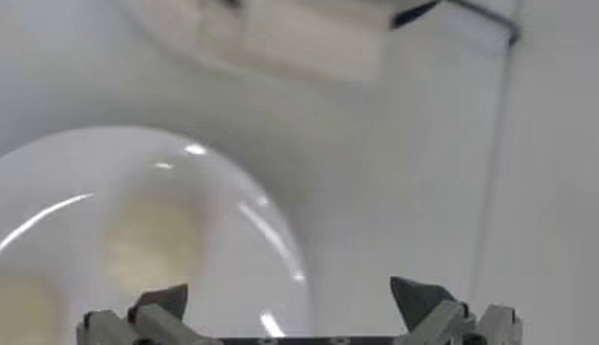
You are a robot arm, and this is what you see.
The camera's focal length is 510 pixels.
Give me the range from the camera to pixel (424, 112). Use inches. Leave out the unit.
21.4
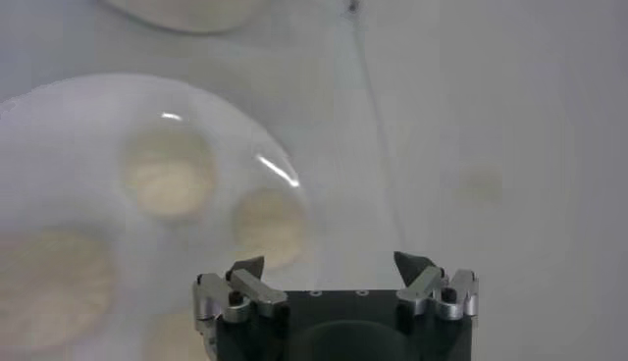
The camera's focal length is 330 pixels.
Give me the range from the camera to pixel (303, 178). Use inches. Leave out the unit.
17.0
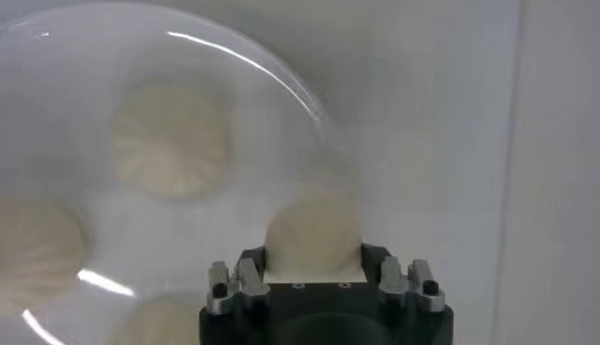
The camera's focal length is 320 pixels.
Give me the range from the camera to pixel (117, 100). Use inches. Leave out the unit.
9.0
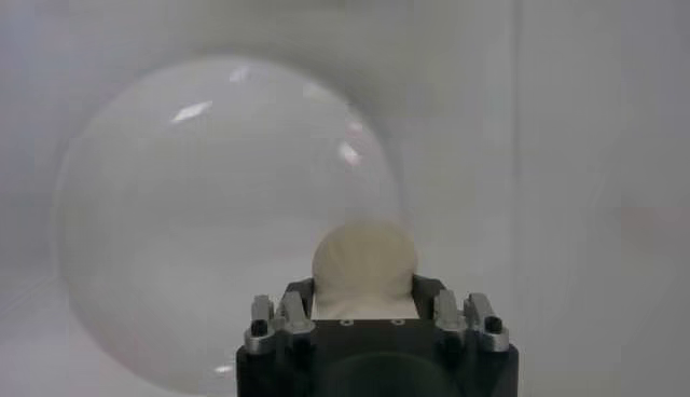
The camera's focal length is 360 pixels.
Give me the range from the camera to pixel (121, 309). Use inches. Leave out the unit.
12.7
